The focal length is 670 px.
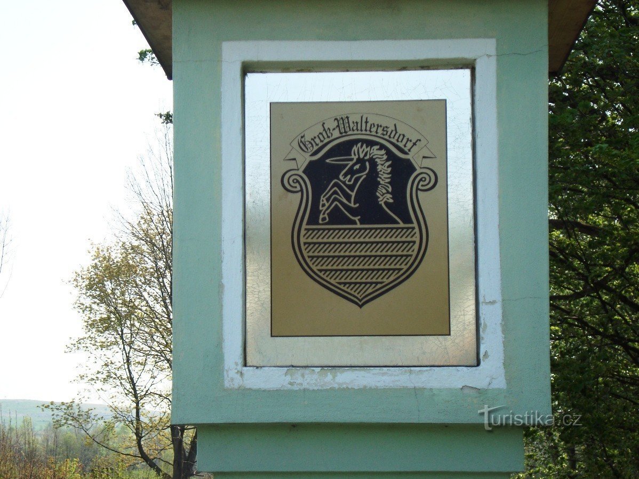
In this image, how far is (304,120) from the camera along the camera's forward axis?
10.5 ft

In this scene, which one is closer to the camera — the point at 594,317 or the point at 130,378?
the point at 594,317

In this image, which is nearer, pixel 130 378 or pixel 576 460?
pixel 576 460

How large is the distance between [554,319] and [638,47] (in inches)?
127

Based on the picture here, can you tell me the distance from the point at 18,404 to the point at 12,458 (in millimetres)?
1916

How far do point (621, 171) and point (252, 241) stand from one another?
16.7 ft

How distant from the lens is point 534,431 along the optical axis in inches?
293

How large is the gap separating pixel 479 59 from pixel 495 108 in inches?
10.0

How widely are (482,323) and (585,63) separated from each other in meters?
6.10

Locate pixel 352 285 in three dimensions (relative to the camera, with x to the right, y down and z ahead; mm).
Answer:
(152, 209, 3076)

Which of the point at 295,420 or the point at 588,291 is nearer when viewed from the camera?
the point at 295,420

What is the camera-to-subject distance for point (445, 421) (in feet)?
9.60

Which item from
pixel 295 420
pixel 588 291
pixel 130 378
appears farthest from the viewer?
pixel 130 378

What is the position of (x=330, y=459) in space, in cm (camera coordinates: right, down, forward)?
(5, 98, 299)

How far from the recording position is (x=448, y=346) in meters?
3.04

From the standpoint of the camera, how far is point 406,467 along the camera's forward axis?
2.98 m

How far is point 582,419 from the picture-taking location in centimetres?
725

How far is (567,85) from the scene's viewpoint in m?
8.34

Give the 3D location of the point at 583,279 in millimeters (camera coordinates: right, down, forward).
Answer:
(3123, 473, 7973)

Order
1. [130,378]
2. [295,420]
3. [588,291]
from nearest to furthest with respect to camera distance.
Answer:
[295,420] < [588,291] < [130,378]

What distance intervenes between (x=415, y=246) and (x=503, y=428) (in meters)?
0.89

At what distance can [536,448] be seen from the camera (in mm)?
10367

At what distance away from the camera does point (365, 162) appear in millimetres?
3146
